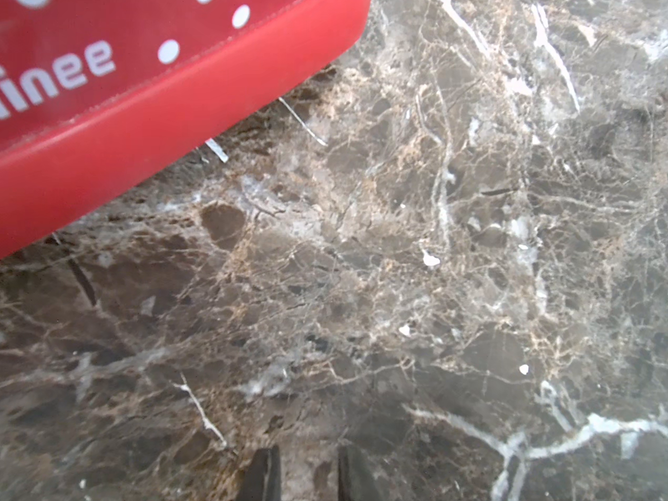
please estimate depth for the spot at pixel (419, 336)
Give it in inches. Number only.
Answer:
5.6
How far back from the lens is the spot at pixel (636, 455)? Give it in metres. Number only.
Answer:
0.157
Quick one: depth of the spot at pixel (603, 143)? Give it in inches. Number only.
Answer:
8.4
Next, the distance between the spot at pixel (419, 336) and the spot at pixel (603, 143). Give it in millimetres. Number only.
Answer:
162
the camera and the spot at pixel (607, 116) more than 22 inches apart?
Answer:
no
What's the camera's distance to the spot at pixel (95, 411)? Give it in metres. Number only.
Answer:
0.100
